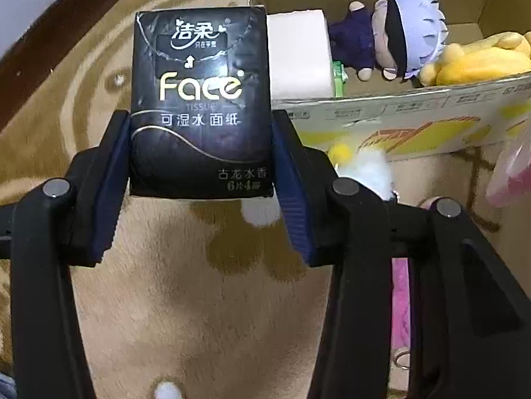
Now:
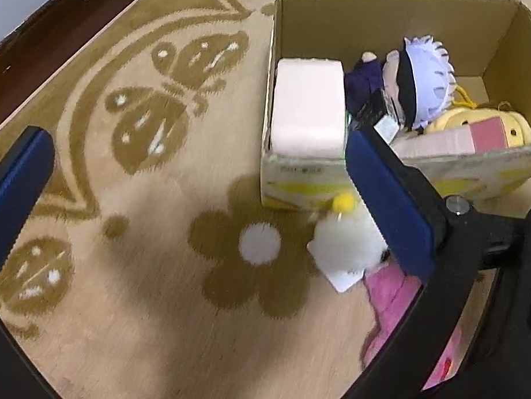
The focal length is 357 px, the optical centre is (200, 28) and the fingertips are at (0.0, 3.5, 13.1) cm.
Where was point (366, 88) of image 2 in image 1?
[355, 36]
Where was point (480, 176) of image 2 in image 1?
[480, 115]
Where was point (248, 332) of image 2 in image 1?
[256, 297]
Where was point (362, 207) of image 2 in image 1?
[360, 156]
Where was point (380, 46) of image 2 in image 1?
out of view
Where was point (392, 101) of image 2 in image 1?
[382, 50]
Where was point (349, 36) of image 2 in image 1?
out of view
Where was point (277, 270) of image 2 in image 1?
[279, 230]
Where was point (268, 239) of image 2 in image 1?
[269, 200]
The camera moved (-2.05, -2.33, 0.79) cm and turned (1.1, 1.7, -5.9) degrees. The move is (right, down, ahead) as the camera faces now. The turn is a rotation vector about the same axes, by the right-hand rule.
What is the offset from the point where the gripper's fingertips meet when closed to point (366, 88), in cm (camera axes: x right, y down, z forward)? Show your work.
In image 1: (355, 36)
Lens distortion: too large to triangulate
Estimated depth ≈ 29.0 cm
Right of the camera ≈ 14.9 cm
Down from the camera ≈ 5.3 cm
From the fingertips = (right, down, depth) - fingertips = (14.9, 5.3, 29.0) - (0.0, 3.5, 13.1) = (14.9, 1.8, 15.9) cm
Would closing now pinch that exact spot? no
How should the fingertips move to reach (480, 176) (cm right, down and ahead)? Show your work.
In image 1: (480, 115)
Lens distortion: too large to triangulate
Estimated depth ≈ 17.8 cm
Right of the camera ≈ 20.0 cm
Down from the camera ≈ 10.6 cm
From the fingertips = (right, down, depth) - fingertips = (20.0, 10.6, 17.8) - (0.0, 3.5, 13.1) = (20.0, 7.1, 4.7) cm
Would closing now pinch that exact spot? no
